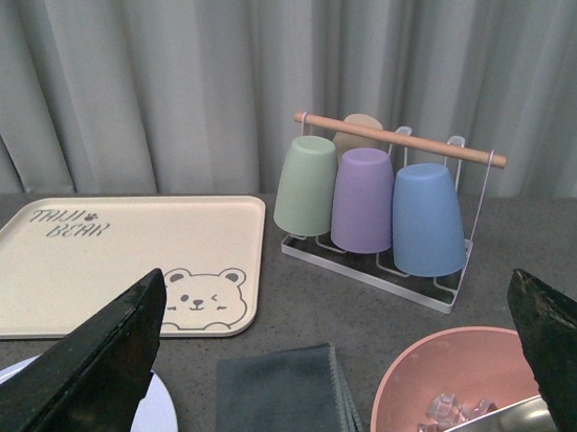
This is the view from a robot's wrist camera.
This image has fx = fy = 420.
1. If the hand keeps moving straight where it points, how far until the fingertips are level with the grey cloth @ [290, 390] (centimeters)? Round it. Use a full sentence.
Looking down the gripper's axis, the fingertips are behind the grey cloth @ [290, 390] by 16cm.
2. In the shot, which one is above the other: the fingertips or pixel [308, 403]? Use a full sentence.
The fingertips appear above pixel [308, 403] in the shot.
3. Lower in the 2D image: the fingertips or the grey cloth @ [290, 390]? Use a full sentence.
In the 2D image, the grey cloth @ [290, 390] appears lower than the fingertips.
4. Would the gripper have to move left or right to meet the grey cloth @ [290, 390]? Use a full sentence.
To bring the tool in line with the grey cloth @ [290, 390], nudge it left.
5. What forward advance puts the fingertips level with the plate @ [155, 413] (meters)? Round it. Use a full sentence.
The forward offset of the plate @ [155, 413] from the gripper's fingertips along the gripper's axis is 0.13m.
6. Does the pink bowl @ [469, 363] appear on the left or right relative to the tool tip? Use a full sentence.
The lateral correction needed for the pink bowl @ [469, 363] is to the right.
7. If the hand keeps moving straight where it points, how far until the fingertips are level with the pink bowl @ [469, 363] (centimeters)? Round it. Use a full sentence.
In the pointing direction, the distance still to close between the jaws and the pink bowl @ [469, 363] is 15cm.
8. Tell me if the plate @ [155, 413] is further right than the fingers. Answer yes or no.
No
